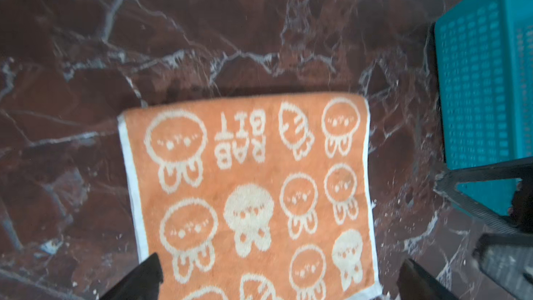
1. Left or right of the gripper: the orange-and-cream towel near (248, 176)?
left
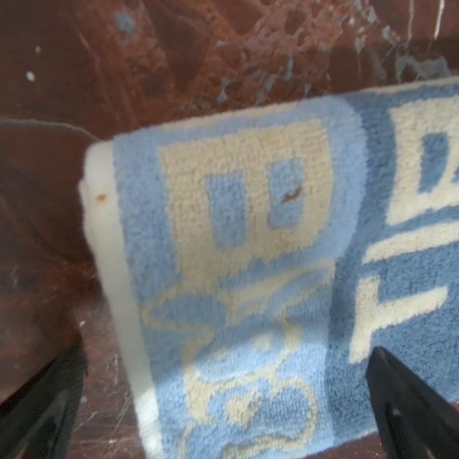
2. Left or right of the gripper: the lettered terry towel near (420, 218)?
right
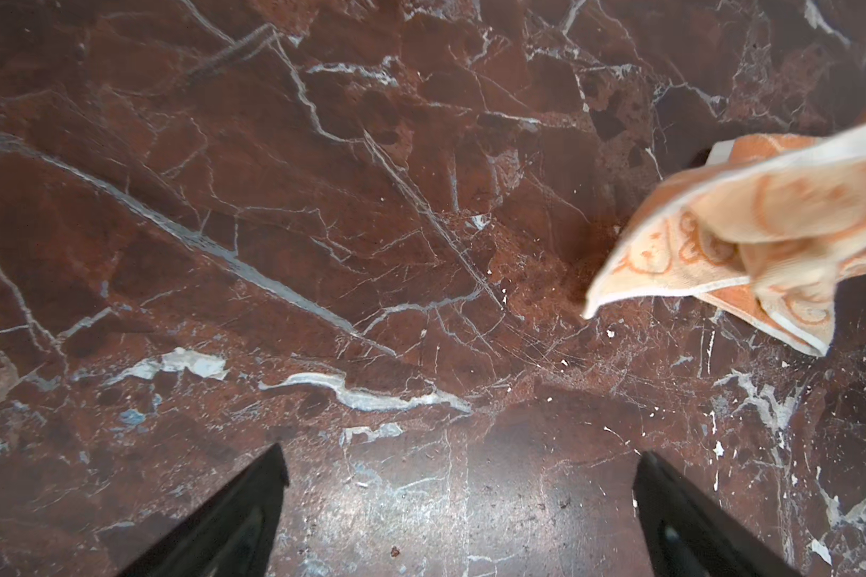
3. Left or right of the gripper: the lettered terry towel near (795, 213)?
right
